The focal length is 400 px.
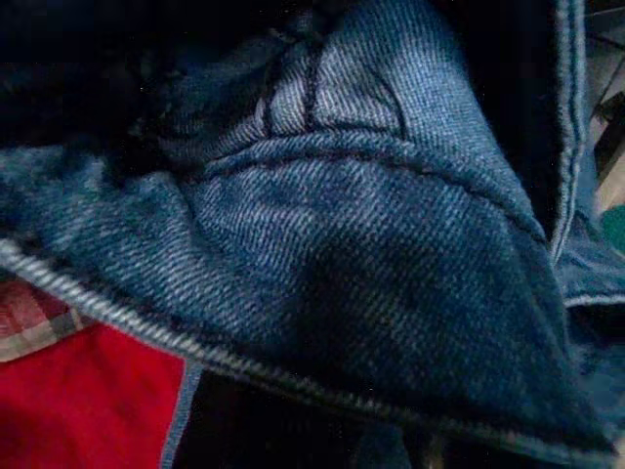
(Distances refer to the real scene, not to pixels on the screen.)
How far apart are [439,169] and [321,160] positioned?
1.7 cm

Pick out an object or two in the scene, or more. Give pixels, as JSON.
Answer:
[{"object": "denim", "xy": [341, 253]}]

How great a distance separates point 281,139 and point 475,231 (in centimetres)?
3.3

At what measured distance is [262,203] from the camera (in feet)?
0.206

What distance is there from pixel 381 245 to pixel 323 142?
18 mm

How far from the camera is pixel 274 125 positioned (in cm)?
6.4

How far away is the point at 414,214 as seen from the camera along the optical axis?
0.055 meters

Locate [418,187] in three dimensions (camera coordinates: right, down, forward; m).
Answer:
(0.015, -0.007, 0.056)

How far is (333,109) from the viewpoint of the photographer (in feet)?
0.206

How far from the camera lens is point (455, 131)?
60mm

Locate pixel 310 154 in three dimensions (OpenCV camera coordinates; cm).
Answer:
(-0.1, -1.2, 6.1)

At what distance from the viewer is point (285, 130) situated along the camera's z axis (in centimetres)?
6.4

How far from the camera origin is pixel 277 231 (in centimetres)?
6.0

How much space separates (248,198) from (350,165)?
0.057ft

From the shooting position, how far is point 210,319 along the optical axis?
0.055m
